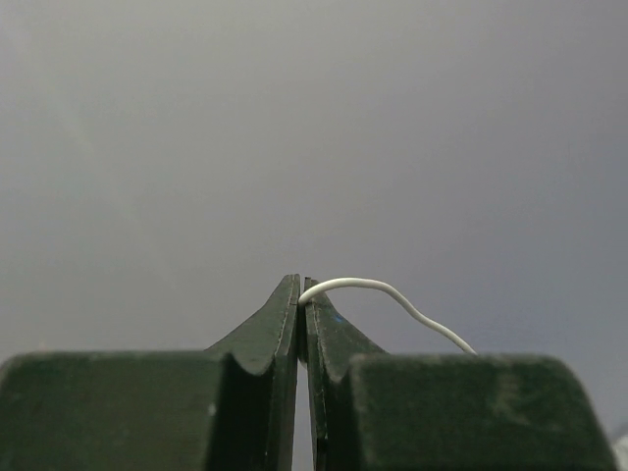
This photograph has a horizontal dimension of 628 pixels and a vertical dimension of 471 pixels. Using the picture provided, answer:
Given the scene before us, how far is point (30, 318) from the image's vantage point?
0.400 m

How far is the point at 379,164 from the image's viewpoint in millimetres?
444

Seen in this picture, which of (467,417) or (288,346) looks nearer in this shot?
(467,417)

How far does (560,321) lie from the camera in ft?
1.648

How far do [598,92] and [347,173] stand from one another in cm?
34.4

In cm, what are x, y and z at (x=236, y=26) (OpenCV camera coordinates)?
(-7.4, -22.7, 40.9)

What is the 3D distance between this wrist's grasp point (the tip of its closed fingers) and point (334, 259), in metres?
0.291

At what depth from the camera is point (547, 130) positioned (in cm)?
47.5

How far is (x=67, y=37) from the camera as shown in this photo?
390 millimetres

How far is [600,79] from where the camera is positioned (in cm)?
48.1

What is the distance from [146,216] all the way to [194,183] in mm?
63

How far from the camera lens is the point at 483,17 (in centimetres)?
44.9

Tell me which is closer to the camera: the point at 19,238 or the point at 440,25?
the point at 19,238

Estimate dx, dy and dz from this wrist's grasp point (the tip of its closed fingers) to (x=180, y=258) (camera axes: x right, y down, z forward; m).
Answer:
(-0.136, 0.003, 0.270)

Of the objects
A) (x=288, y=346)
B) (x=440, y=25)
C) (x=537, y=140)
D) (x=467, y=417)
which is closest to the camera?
(x=467, y=417)

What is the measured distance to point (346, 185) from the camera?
17.32 inches

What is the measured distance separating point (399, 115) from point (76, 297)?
1.349ft

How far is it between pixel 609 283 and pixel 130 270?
1.989 ft

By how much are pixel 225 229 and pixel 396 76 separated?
0.263 meters

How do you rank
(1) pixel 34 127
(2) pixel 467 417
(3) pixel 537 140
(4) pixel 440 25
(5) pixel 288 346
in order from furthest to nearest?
1. (3) pixel 537 140
2. (4) pixel 440 25
3. (1) pixel 34 127
4. (5) pixel 288 346
5. (2) pixel 467 417

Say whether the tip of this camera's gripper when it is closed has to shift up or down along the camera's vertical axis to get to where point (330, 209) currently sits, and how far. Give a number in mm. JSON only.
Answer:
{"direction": "up", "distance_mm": 52}

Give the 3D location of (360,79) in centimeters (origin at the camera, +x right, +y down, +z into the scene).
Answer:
(6.2, -18.0, 43.5)

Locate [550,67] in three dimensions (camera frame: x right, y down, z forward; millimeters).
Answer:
(302, -212, 469)

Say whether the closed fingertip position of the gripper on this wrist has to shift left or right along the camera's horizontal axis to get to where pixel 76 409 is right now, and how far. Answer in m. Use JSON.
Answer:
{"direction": "left", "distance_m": 0.017}

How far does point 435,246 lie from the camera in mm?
459

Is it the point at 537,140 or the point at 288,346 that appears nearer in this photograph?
the point at 288,346

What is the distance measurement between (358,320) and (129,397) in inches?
17.00
